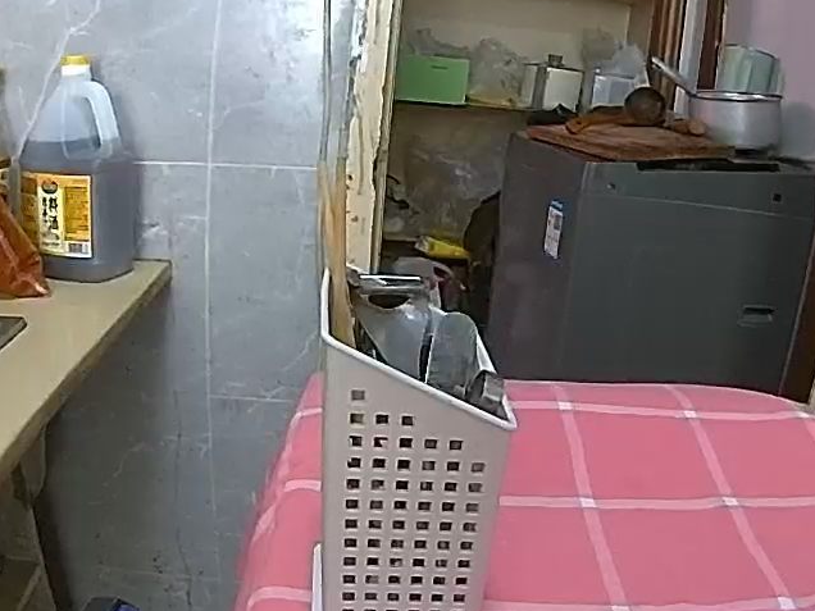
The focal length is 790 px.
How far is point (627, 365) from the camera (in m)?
1.453
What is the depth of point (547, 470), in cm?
53.7
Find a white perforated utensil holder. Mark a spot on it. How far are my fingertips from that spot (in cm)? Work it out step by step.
Where the fingertips would meet: pixel (478, 586), depth ≈ 13.1 cm
White perforated utensil holder: pixel (409, 461), depth ≈ 30.3 cm
Forward = object depth − fingertip depth = 30.3 − 13.1 = 17.2 cm
Right of the fingertips ≈ -2.7 cm
Down from the fingertips ≈ -0.4 cm
Distance = √(forward² + right² + down²) = √(17.2² + (-2.7)² + (-0.4)²) = 17.4 cm
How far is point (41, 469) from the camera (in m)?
0.876
